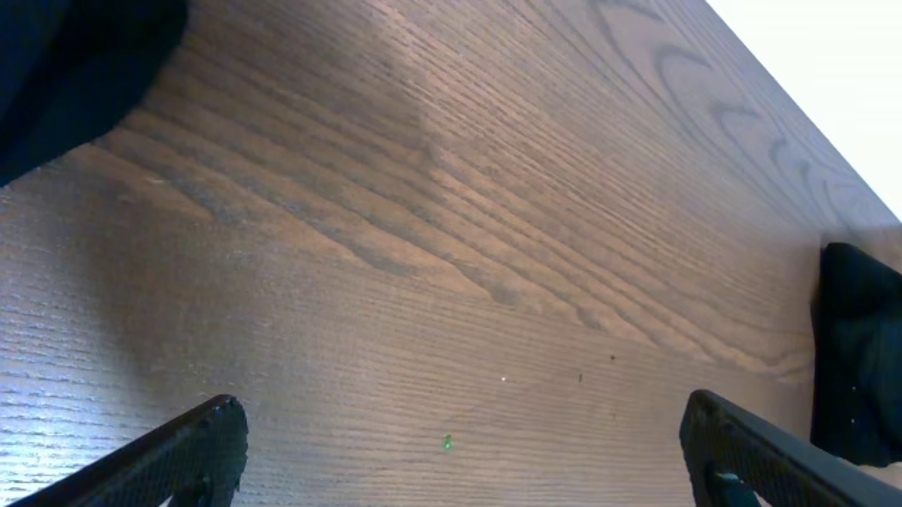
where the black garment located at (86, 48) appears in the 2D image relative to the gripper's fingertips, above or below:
above
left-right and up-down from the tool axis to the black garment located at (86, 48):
left 13 cm, up 7 cm
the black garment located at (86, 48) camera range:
16 cm
